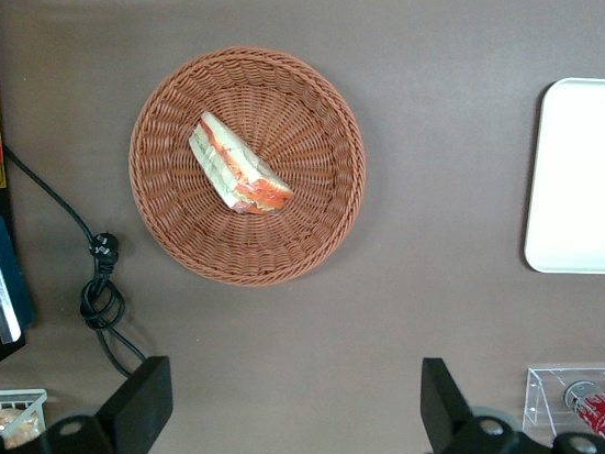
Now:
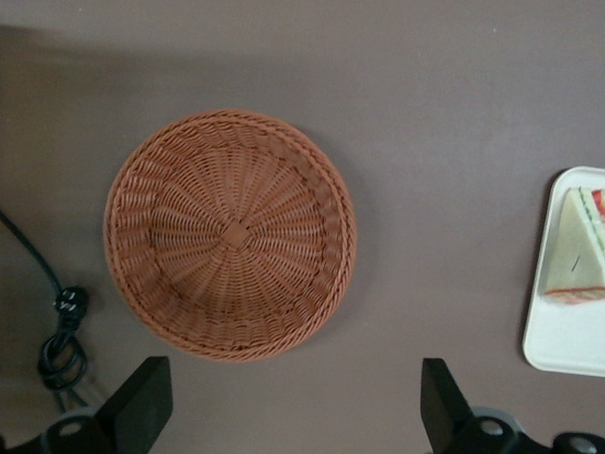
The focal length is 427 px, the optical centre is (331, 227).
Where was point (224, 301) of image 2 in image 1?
[246, 233]
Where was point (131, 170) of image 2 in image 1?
[149, 114]
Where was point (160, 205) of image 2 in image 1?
[178, 147]
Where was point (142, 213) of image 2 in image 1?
[162, 157]
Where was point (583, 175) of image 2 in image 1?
[572, 86]
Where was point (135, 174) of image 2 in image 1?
[153, 117]
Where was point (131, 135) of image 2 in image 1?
[143, 84]
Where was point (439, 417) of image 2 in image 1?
on the gripper
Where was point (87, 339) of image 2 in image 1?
[121, 282]
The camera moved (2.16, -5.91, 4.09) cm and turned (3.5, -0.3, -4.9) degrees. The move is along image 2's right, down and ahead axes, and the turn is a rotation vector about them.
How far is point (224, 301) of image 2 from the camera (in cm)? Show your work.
Same point in image 1: (246, 233)
Lens distortion: small
Without the rotation = (246, 233) rotated by (-3.5, 0.3, 4.9) degrees = (247, 252)
Disparity in y = 252 − 301 = -49 px
Pixels from centre = 252 − 227 = 25 px
Depth = (focal length × move down − pixels from centre × move ahead) ÷ disparity = (427 × (-5.91) − 25 × 4.09) ÷ (-49) = (-2523.57 − 102.25) ÷ (-49) = -2625.82 ÷ (-49) = 53.6 cm
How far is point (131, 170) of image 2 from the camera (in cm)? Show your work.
Same point in image 1: (149, 114)
Lens distortion: small
Without the rotation = (149, 114) rotated by (-3.5, 0.3, 4.9) degrees = (163, 127)
Disparity in y = 127 − 170 = -43 px
Pixels from centre = 127 − 227 = -100 px
Depth = (focal length × move down − pixels from centre × move ahead) ÷ disparity = (427 × (-5.91) − (-100) × 4.09) ÷ (-43) = (-2523.57 − (-409)) ÷ (-43) = -2114.57 ÷ (-43) = 49.2 cm
